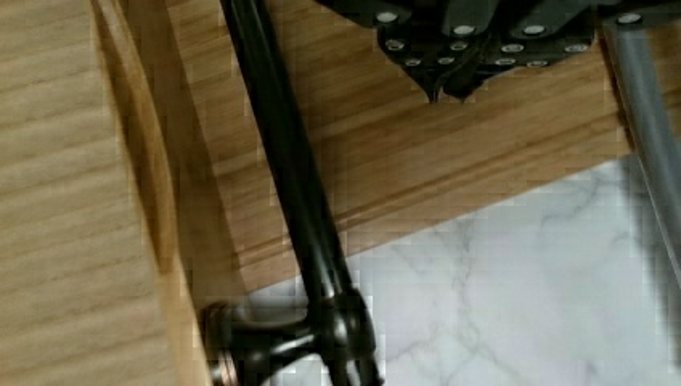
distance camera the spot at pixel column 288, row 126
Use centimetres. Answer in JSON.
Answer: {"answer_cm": 23.2}
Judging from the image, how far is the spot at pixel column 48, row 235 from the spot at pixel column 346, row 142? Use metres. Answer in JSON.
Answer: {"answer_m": 0.180}
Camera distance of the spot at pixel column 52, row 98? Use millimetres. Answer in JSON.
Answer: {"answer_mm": 295}
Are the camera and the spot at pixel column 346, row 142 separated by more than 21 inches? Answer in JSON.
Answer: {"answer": false}
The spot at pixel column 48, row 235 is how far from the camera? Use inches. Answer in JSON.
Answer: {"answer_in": 11.3}
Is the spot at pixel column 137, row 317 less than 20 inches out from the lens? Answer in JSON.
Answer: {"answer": true}
